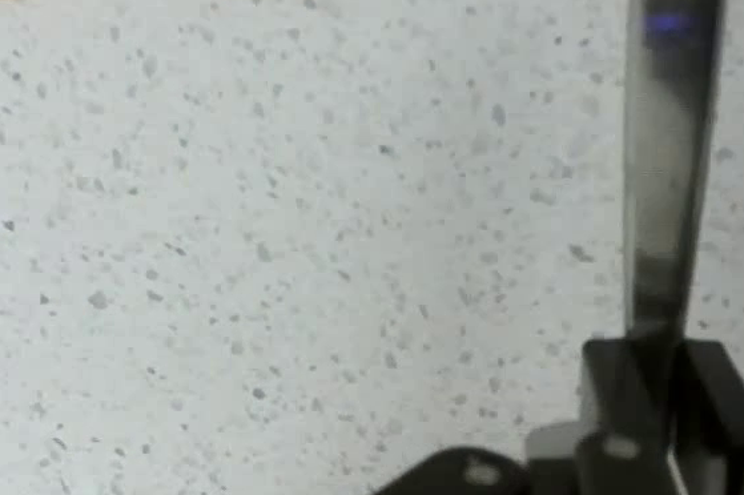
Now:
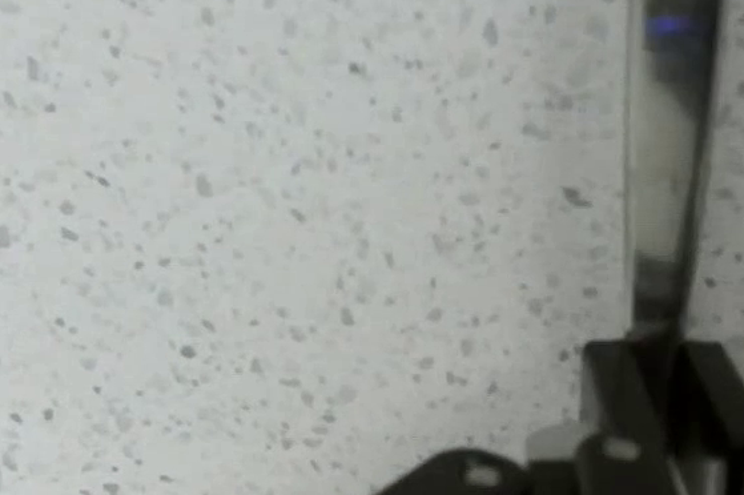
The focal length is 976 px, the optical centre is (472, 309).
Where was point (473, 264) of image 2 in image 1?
[495, 313]
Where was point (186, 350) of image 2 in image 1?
[257, 392]
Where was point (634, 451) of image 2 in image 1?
on the gripper
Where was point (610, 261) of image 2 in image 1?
[613, 307]
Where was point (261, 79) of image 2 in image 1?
[306, 160]
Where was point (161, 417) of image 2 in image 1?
[240, 449]
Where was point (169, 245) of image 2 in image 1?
[238, 303]
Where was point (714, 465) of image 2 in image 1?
on the gripper
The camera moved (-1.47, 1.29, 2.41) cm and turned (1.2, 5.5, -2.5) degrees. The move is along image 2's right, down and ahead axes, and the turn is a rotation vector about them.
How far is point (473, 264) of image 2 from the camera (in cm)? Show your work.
In image 1: (495, 313)
Lens distortion: small
Without the rotation = (495, 313) rotated by (-1.2, -5.5, 2.5) degrees = (401, 332)
Parallax in x = 401 - 473 = -72 px
Pixels from centre = 401 - 472 = -71 px
Depth = (focal length * move right - pixels from centre * move ahead) / parallax = (976 * (-1.47) - (-71) * 2.41) / (-72) = (-1434.72 - (-171.11)) / (-72) = -1263.61 / (-72) = 17.6 cm
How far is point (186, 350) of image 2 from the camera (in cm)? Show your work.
In image 1: (257, 392)
Lens distortion: small
Without the rotation = (257, 392) rotated by (-1.2, -5.5, 2.5) degrees = (152, 403)
Parallax in y = 403 - 350 = 53 px
Pixels from centre = 403 - 309 = 94 px
Depth = (focal length * move down - pixels from centre * move ahead) / parallax = (976 * 1.29 - 94 * 2.41) / 53 = (1259.04 - 226.54) / 53 = 1032.5 / 53 = 19.5 cm
